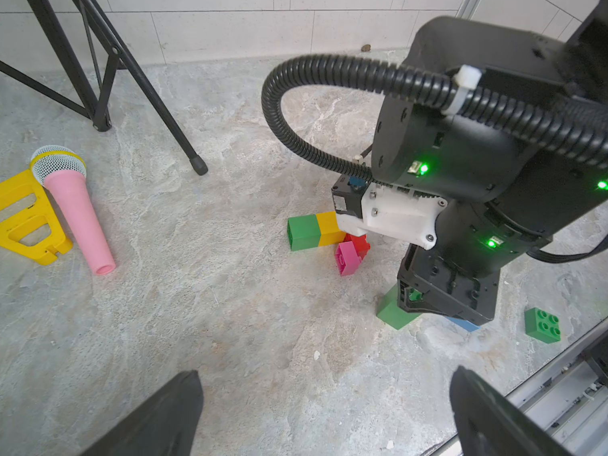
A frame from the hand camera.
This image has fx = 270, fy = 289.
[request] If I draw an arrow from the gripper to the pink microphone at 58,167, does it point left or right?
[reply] left
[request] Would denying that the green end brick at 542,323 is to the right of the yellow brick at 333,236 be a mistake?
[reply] yes
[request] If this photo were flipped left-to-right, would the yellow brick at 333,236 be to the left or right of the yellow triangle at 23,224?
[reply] left
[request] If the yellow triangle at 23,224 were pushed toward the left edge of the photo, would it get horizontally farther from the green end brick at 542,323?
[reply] yes
